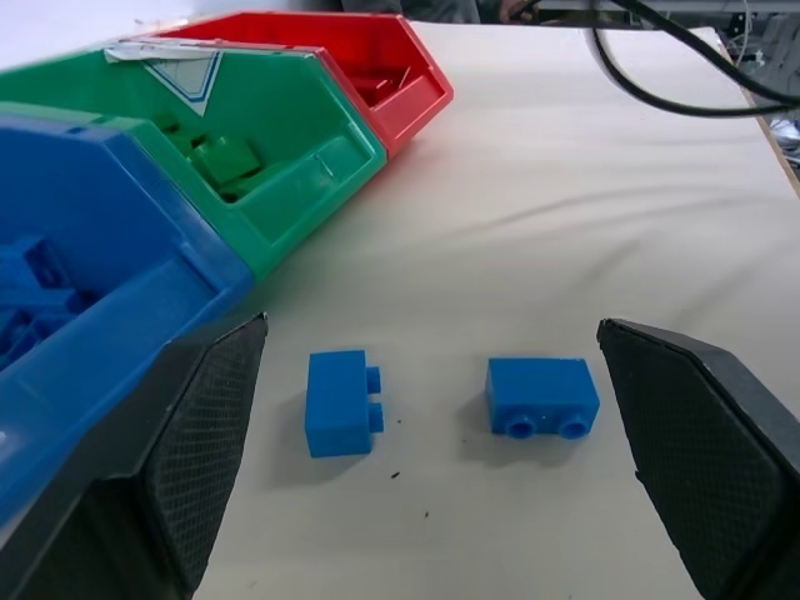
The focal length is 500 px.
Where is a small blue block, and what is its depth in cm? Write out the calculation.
Position in the image: (534, 394)
Endpoints: (486, 398), (598, 398)
Apparent size = 598 - 486 = 112 px
True size ≈ 3.3 cm
Distance from the camera = focal length * true size / apparent size = 500 * 3.3 / 112 = 14.7 cm
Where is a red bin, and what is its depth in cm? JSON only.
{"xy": [376, 56], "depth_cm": 33.9}
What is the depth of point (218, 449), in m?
0.075
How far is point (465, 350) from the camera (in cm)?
18.7
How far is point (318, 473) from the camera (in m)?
0.148
